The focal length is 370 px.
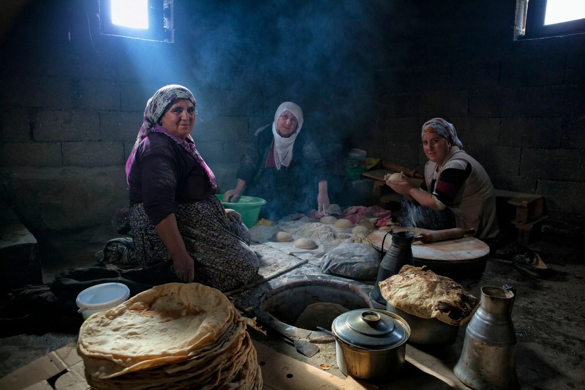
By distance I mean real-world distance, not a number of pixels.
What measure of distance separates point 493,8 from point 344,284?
4.18 meters

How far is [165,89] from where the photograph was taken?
8.71 ft

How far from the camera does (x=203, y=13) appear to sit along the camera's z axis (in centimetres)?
521

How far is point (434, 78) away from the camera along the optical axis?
5.45 m

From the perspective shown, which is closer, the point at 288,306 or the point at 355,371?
the point at 355,371

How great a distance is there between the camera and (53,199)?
4227 millimetres

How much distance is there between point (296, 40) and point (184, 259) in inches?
187

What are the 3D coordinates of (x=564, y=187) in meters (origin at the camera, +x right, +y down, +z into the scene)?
(3.20, -0.08, 4.38)

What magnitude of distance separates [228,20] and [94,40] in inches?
73.6

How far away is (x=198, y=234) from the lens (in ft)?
9.01

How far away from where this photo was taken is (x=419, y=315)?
2.04m

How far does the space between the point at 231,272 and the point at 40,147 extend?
10.1 ft

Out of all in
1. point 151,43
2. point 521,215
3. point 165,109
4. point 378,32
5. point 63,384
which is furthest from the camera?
point 378,32

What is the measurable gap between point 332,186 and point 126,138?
295 cm

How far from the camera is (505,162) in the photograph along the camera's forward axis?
4824 mm

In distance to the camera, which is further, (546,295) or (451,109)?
(451,109)

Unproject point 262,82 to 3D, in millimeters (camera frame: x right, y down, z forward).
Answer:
(-479, -1800, 5961)

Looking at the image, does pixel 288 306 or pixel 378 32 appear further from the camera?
pixel 378 32

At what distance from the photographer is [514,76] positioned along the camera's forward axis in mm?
4645

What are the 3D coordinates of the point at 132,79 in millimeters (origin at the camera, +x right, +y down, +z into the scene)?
(-2051, -1481, 4793)

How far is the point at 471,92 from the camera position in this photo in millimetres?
5043

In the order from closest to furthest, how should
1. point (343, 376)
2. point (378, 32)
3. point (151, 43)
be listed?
point (343, 376), point (151, 43), point (378, 32)

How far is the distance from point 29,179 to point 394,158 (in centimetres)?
496
